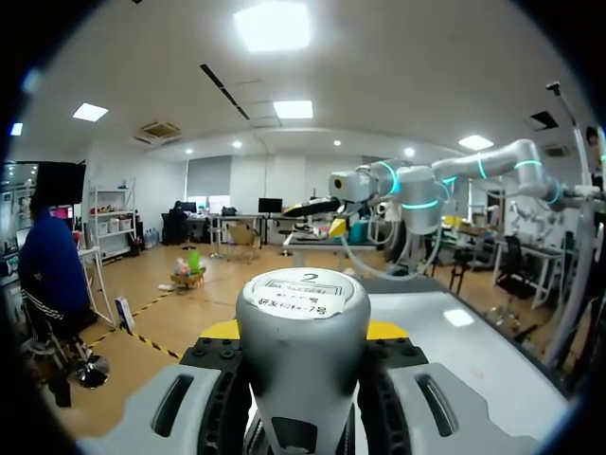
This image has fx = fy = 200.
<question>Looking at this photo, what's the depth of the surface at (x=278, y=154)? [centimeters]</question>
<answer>491.9 cm</answer>
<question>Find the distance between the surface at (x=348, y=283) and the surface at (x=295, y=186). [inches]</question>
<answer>201.2 in</answer>
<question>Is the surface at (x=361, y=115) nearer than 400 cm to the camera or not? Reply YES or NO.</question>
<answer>YES</answer>
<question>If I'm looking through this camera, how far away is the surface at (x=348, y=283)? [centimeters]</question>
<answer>7.7 cm</answer>
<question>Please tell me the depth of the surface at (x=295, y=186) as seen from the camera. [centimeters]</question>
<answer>501.9 cm</answer>
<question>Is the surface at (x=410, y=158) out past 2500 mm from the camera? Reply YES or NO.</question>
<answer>YES</answer>
